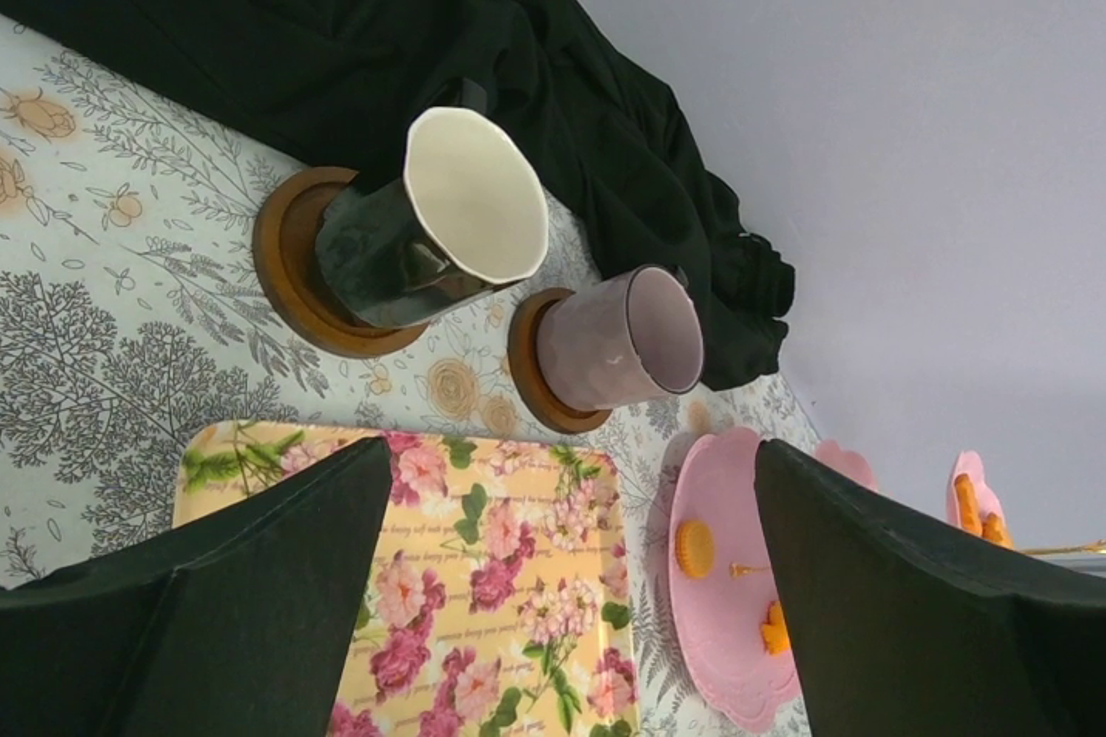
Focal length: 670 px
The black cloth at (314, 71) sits 36 centimeters from the camera.
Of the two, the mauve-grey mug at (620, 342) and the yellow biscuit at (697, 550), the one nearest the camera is the mauve-grey mug.
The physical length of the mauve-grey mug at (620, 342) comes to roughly 12 centimeters.
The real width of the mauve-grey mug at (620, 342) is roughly 8 centimeters.
